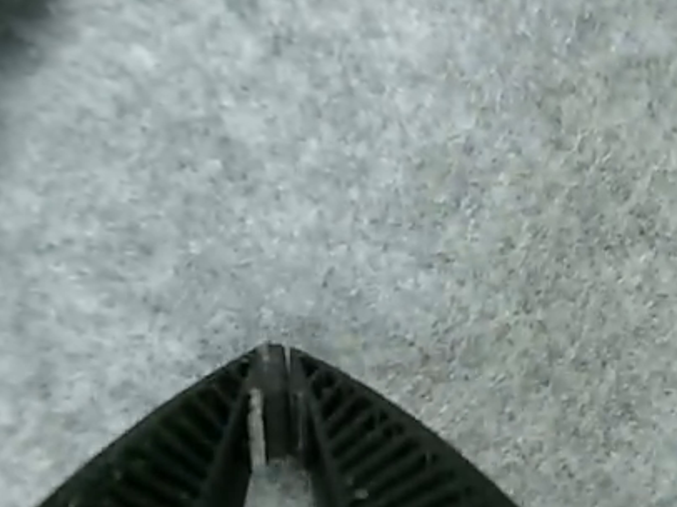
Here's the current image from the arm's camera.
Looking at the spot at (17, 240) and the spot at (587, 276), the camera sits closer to the spot at (17, 240).
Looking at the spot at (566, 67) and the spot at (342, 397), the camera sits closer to the spot at (342, 397).
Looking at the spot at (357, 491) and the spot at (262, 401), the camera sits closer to the spot at (357, 491).
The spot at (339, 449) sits 10.4 centimeters from the camera.
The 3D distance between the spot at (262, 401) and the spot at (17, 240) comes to 4.6 centimeters.
